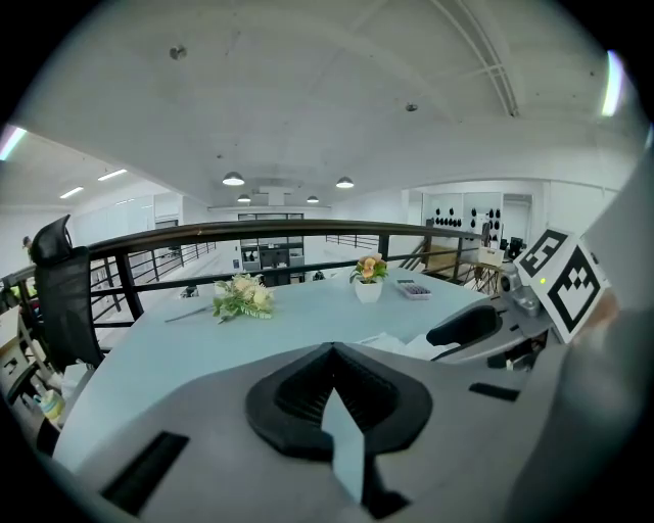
Looking at the surface at (415, 241) and the surface at (275, 188), the camera sits closer to the surface at (415, 241).
A straight line from the surface at (275, 188) to the surface at (231, 338) would be 20.1 feet long.
The estimated depth of the surface at (370, 146) from the camera is 11.0 feet.
The surface at (376, 209) has a depth from the camera of 16.2 feet.
Looking through the camera, the surface at (326, 320) is about 1.2 feet away.
The estimated depth of the surface at (231, 338) from the camera is 0.9 feet.
